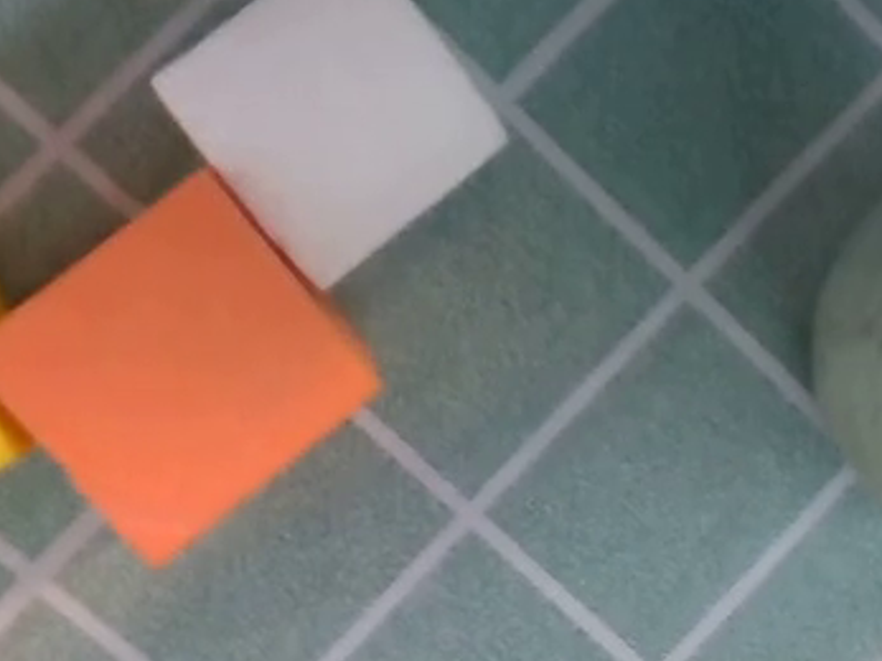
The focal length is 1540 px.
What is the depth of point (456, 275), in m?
0.24
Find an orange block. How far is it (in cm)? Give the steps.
Pixel: (179, 364)
Edge pixels: (62, 460), (291, 275)
Size in pixels = sqrt((291 - 62)^2 + (460 - 275)^2) = 294 px
True size ≈ 3.6 cm
Distance = focal length * true size / size in pixels = 1540 * 3.6 / 294 = 18.9 cm
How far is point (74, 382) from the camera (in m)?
0.20
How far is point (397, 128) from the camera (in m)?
0.21
